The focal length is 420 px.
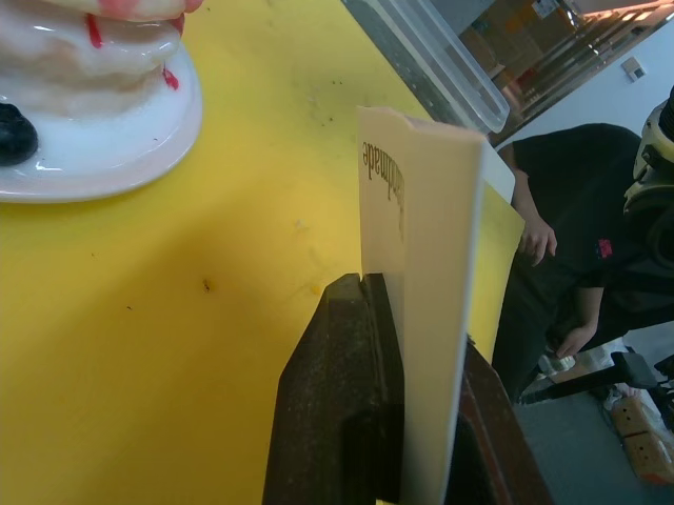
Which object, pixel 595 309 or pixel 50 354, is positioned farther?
pixel 595 309

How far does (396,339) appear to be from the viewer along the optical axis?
65mm

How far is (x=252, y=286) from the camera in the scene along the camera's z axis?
0.132 m

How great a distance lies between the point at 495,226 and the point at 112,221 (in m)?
0.291

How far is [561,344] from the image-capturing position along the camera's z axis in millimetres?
1124

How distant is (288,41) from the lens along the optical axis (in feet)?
0.801

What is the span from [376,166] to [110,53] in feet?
0.239

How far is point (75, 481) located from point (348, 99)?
23.7 cm

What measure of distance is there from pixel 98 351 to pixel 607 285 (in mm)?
1262

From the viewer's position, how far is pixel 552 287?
1.004 meters

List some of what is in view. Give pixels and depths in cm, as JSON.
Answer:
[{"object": "person", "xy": [569, 209], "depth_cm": 90.6}]

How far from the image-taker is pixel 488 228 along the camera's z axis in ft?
1.059

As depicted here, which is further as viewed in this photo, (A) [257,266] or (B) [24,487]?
(A) [257,266]

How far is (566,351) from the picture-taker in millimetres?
1126

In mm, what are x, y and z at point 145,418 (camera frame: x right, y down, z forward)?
(-44, 38, 94)

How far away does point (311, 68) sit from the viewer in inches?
9.76

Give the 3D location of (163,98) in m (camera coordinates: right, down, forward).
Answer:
(-0.057, -0.050, 0.134)

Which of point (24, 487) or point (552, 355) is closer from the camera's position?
point (24, 487)
